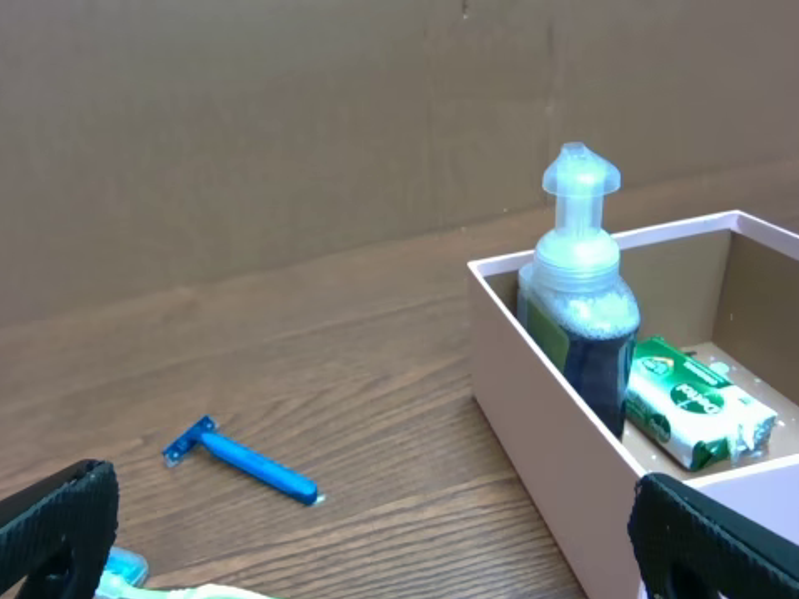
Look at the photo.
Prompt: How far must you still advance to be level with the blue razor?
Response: 19.1 cm.

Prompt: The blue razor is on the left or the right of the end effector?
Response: Left.

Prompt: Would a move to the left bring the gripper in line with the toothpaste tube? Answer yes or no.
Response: No.

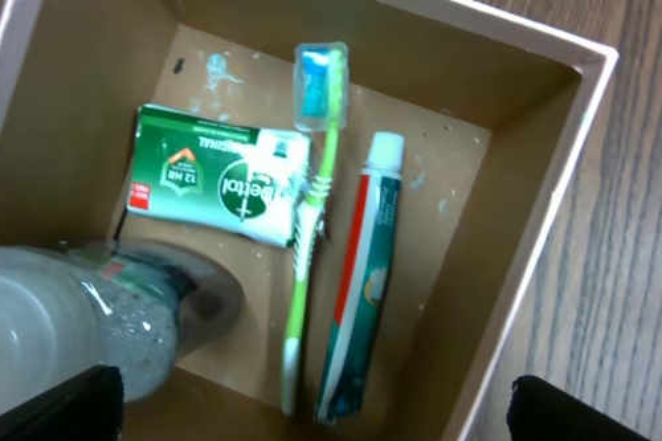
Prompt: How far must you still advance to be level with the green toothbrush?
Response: 12.5 cm.

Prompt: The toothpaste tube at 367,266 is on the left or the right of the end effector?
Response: Right.

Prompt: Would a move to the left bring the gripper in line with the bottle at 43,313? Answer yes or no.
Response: Yes.

